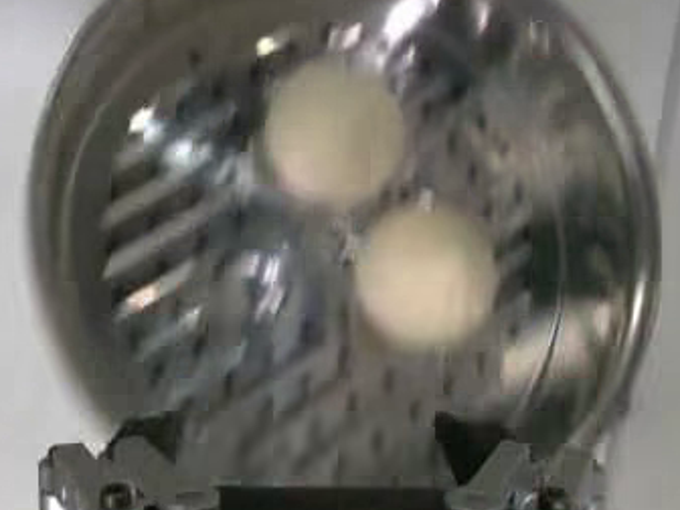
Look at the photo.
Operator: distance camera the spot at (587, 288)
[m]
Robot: Somewhere near 0.355 m.
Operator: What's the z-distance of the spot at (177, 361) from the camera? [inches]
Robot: 13.1 in from the camera.
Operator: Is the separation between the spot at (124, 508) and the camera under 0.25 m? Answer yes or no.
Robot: yes
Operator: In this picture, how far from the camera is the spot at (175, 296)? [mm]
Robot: About 338 mm.
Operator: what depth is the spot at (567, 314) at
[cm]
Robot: Around 36.2 cm.
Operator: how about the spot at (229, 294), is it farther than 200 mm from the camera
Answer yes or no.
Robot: yes
